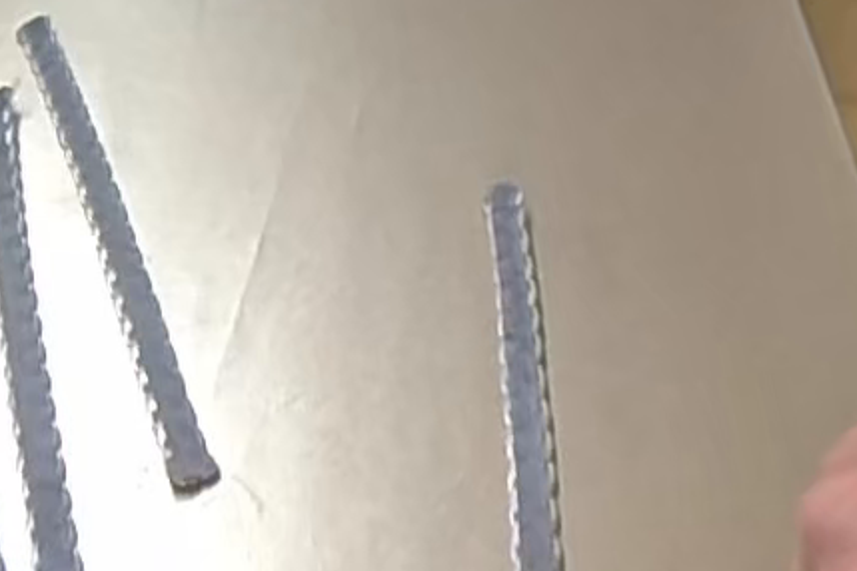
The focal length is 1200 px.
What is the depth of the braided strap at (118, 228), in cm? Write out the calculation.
Opposite edges: (33, 18), (200, 492)
Actual size ≈ 15.8 cm
Size in the image = sqrt((200 - 33)^2 + (492 - 18)^2) = 503 px
Depth = focal length * actual size / size in the image = 1200 * 15.8 / 503 = 37.7 cm
